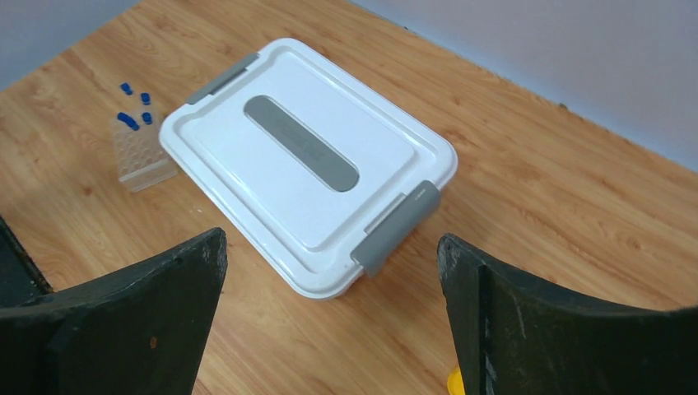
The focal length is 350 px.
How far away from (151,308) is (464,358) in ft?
0.314

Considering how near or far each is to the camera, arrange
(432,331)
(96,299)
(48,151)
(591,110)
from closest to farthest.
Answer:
(96,299) → (432,331) → (591,110) → (48,151)

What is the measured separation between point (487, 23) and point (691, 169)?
360 millimetres

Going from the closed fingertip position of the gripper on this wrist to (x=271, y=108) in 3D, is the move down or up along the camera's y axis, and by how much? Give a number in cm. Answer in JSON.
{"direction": "up", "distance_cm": 11.7}

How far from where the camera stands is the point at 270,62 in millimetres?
437

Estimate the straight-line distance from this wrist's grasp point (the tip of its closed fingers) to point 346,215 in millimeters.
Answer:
186

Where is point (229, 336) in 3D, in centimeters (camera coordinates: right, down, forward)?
(-14.6, 17.8, 44.2)

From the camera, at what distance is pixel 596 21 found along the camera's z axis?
0.453m

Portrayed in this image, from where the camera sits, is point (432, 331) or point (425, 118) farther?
point (425, 118)

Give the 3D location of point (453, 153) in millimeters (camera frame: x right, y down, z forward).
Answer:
(108, -42, 355)

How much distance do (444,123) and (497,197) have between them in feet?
0.478

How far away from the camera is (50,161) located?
0.591 meters

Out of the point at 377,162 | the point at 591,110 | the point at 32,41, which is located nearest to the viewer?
the point at 377,162

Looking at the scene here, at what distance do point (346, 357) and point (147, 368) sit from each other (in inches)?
14.46

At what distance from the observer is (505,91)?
582 millimetres

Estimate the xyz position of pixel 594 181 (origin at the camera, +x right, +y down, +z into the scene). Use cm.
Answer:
(35.5, -2.0, 49.8)

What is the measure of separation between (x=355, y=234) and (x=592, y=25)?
43.0 cm

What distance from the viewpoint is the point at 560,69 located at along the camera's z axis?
20.81 inches

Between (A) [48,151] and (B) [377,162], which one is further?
(A) [48,151]

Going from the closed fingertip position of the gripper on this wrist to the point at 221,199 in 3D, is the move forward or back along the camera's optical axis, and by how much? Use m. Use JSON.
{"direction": "forward", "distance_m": 0.204}

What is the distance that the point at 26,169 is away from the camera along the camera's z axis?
58.8cm

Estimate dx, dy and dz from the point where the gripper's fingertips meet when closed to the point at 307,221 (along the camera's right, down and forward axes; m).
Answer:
(-0.030, 0.007, 0.186)

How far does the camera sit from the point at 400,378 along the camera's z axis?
0.406 meters

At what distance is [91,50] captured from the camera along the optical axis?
0.713 metres

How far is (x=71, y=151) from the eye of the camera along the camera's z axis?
59.7cm

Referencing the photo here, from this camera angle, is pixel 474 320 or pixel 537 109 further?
pixel 537 109

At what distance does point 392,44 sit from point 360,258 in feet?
1.578
